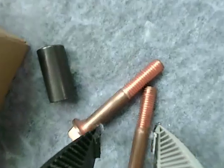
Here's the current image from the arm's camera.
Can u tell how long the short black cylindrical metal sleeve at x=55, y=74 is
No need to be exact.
About 3 cm

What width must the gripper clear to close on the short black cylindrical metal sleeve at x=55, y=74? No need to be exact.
About 2 cm

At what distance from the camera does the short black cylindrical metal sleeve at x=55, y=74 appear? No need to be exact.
About 12 cm

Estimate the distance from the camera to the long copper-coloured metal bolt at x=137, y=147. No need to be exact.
About 13 cm

